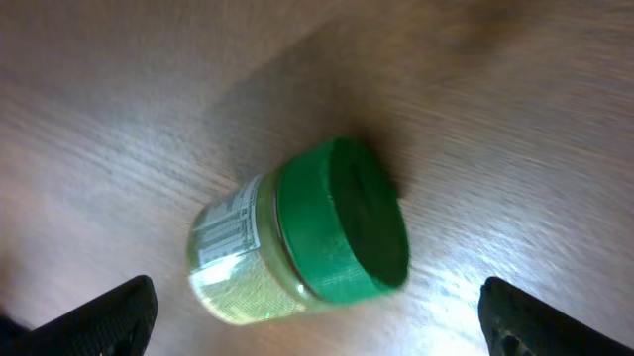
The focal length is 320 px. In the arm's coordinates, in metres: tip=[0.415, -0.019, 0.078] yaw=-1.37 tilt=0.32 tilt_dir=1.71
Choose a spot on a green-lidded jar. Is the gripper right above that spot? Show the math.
Green-lidded jar: pixel (298, 247)
Going straight down, the gripper lands at: (331, 255)
Gap right in the image ≈ -0.012 m
Gap up in the image ≈ -0.001 m
Image right, in the arm's axes = (cos(yaw), sin(yaw)) = (cos(-1.37), sin(-1.37)) = (0.199, -0.980)
Image up, in the arm's axes = (-sin(yaw), cos(yaw)) = (0.980, 0.199)
Move = gap right · image right + gap up · image up = -0.012 · (0.199, -0.980) + (-0.001) · (0.980, 0.199) = (-0.003, 0.012) m
New position = tip + move = (0.415, -0.019) + (-0.003, 0.012) = (0.412, -0.007) m
Distance to move = √((-0.003)² + 0.012²) = 0.012 m
Lined up (within 0.02 m)? 0.012 < 0.02, so yes
